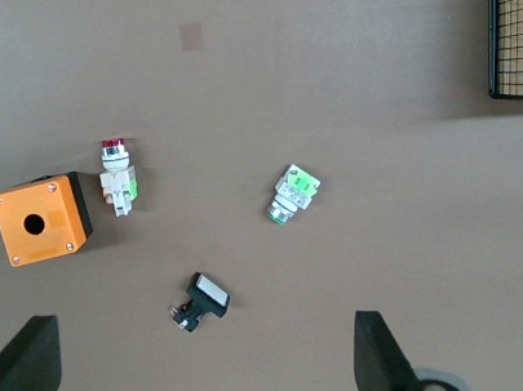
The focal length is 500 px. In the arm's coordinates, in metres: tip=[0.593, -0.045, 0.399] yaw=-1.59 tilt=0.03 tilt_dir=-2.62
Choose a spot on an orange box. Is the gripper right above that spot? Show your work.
Orange box: at (44, 220)
Going straight down, the gripper lands at: (226, 148)
Offset right in the image ≈ -0.188 m
Offset up in the image ≈ -0.061 m
Image right, in the arm's axes = (cos(yaw), sin(yaw)) = (cos(-1.59), sin(-1.59)) = (-0.019, -1.000)
Image up, in the arm's axes = (-sin(yaw), cos(yaw)) = (1.000, -0.019)
Move = offset right × image right + offset up × image up = -0.188 × (-0.019, -1.000) + (-0.061) × (1.000, -0.019) = (-0.057, 0.189) m
Goal = tip + move = (0.593, -0.045) + (-0.057, 0.189) = (0.536, 0.144) m
Length of the move = √((-0.057)² + 0.189²) = 0.197 m
Lined up (within 0.02 m)? 0.197 ≥ 0.02, so no
